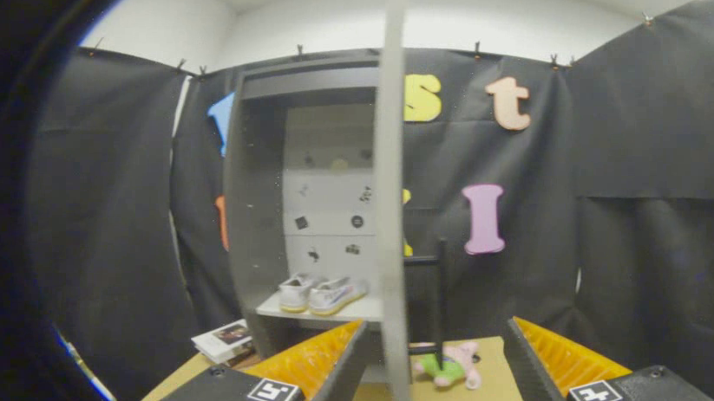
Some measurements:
Input: Is point column 587, row 284 or is the low shelf at column 310, row 313 the farther one from the camera?
Output: Point column 587, row 284.
Input: What distance is point column 271, row 304 from the camera at?
Output: Roughly 64.1 centimeters.
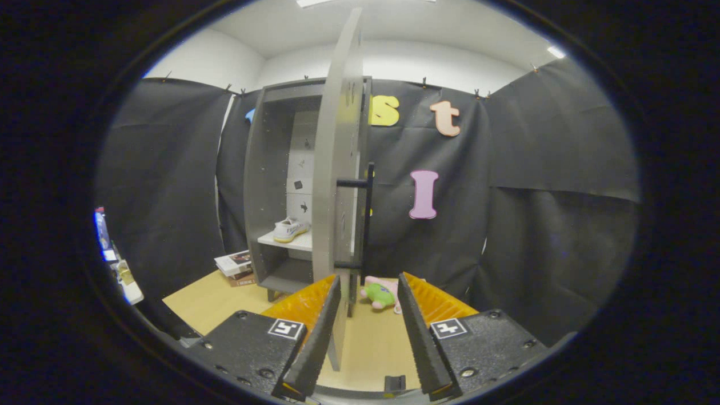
Input: Is point column 460, row 254 or is the plush toy at column 381, row 293 the farther one from the camera?
Output: Point column 460, row 254.
Input: What distance is point column 509, row 223 from the camera at?
Output: Roughly 70.9 centimeters.
